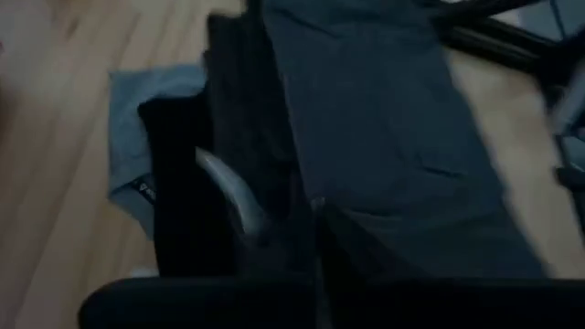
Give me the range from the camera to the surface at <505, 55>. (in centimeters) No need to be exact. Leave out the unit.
46

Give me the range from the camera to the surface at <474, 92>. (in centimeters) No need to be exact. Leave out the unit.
42

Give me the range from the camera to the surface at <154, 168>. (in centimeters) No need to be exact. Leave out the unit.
25

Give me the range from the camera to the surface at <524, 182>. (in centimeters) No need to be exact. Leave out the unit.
39

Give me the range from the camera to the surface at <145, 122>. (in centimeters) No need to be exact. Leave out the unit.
27

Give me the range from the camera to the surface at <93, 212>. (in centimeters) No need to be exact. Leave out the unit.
24

